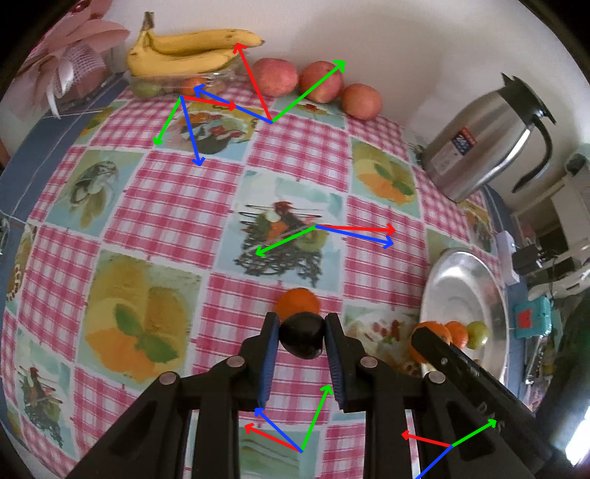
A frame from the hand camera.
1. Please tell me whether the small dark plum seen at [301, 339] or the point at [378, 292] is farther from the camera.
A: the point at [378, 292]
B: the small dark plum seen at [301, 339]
A
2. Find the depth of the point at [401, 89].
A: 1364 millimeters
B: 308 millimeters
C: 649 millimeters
B
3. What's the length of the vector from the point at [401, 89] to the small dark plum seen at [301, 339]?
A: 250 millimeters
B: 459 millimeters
B
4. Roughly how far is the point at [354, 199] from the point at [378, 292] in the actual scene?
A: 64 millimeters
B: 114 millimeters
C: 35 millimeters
B
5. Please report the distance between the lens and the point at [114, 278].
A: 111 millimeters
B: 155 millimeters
B
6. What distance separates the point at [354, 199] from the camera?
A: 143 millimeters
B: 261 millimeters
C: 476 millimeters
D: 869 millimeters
B
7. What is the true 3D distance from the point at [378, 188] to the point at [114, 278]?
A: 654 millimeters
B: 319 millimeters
B
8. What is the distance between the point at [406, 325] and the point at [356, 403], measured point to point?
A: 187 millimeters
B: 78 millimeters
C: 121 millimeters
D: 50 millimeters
A
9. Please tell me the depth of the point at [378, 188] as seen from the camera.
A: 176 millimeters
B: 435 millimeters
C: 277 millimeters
C
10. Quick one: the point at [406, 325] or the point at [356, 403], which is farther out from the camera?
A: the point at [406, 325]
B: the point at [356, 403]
A
